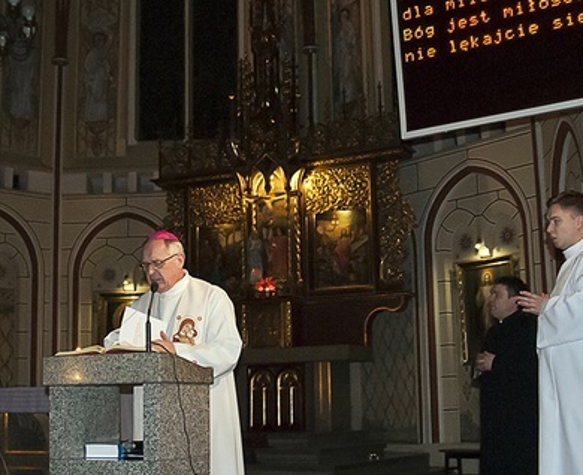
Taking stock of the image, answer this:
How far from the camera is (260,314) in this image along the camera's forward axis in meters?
13.2

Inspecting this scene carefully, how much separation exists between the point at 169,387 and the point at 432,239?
949 cm

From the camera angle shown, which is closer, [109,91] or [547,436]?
[547,436]

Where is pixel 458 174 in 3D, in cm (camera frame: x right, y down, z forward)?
(230, -88, 1270)

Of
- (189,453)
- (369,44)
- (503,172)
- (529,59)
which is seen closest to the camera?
(189,453)

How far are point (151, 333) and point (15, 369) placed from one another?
10739 millimetres

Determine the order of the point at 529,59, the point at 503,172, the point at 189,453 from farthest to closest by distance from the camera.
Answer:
1. the point at 503,172
2. the point at 529,59
3. the point at 189,453

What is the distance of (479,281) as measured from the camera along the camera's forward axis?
40.9ft

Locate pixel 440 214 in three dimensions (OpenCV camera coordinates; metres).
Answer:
(2.10, -0.33, 12.97)

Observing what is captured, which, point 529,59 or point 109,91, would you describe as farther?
point 109,91

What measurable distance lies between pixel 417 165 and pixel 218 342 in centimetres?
916

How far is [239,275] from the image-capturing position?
1347cm

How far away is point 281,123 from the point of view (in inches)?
529

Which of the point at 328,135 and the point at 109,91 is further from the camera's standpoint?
the point at 109,91

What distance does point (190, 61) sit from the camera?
15816mm

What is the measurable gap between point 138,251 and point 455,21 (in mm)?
10571

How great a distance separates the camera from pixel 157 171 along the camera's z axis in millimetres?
15259

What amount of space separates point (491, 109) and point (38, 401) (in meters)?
4.54

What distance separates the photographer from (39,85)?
15.5 meters

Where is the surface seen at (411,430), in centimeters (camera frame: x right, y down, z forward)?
(169, 272, 1281)

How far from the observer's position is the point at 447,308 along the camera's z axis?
12800 mm

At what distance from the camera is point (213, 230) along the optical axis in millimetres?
14011

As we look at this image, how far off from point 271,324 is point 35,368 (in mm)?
4021
